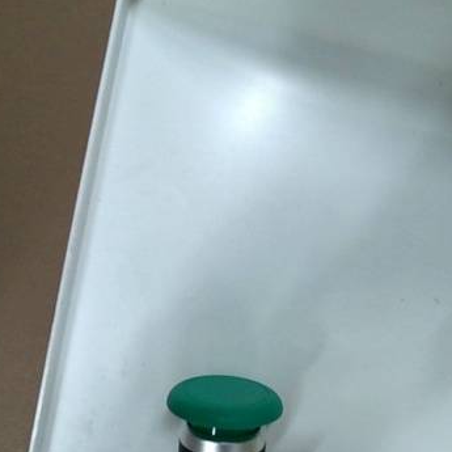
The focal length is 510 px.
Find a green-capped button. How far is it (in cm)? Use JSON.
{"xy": [224, 406], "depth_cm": 16.1}
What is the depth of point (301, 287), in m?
0.191
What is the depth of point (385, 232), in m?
0.190
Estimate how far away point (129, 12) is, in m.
0.184
